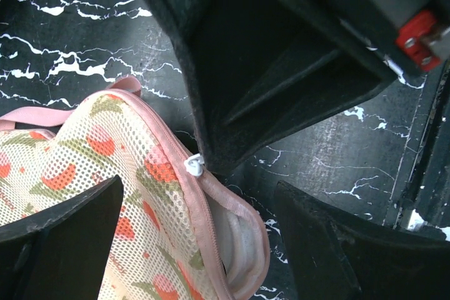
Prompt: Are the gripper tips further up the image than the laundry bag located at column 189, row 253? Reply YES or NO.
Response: YES

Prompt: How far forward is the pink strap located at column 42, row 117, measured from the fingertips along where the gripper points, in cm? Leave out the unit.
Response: 11.6

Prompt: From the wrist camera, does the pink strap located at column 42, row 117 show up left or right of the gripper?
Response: left

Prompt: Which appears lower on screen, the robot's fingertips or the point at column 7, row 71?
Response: the robot's fingertips

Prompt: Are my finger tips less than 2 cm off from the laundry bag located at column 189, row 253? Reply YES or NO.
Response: NO

